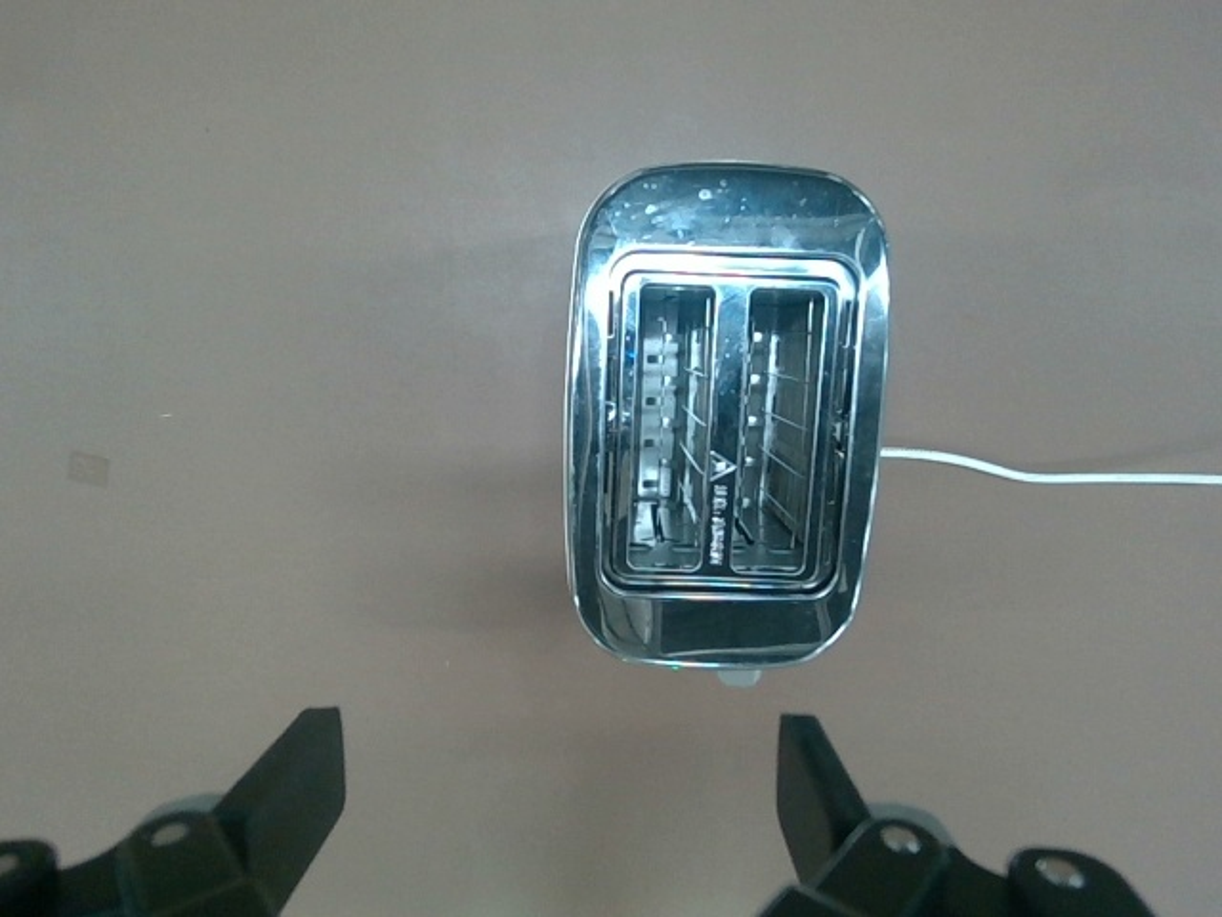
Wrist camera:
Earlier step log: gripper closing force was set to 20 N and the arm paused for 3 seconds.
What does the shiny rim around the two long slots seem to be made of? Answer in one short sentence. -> It seems to be made of polished metal.
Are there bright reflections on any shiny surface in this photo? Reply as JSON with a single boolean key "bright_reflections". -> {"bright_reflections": true}
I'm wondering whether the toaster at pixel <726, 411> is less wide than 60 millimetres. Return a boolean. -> false
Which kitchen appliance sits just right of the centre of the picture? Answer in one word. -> Toaster
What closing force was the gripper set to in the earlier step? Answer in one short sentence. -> The gripper's closing force was set to 20 N.
